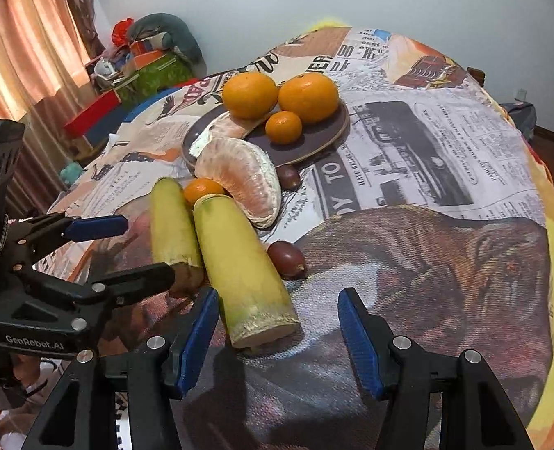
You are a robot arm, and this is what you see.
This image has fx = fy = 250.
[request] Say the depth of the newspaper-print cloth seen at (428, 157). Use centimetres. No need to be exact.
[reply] 20 centimetres
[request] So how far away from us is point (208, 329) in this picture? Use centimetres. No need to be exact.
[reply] 9 centimetres
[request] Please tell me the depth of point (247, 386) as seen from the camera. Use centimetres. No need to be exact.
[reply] 11 centimetres
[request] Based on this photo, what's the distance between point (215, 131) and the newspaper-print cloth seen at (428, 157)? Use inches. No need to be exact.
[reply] 9 inches
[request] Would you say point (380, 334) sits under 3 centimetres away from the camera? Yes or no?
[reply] No
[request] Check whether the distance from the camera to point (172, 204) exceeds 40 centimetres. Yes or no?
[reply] No
